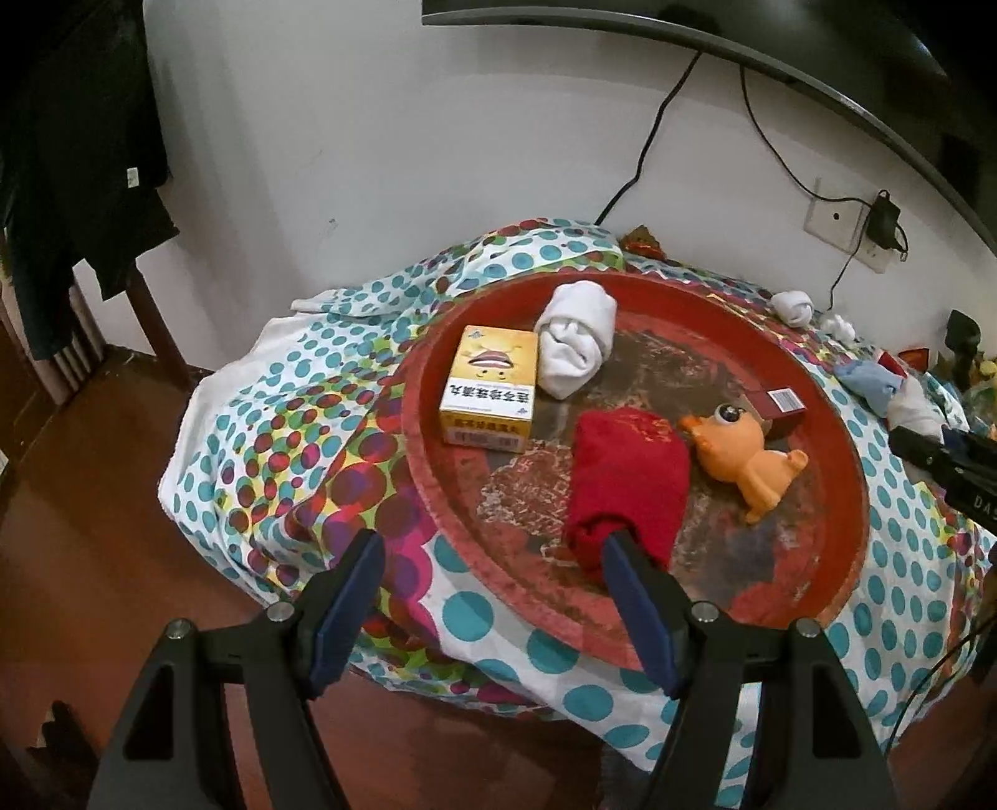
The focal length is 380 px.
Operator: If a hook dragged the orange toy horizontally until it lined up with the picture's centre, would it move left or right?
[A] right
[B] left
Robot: [B] left
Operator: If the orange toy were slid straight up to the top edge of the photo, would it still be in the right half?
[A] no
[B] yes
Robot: [B] yes
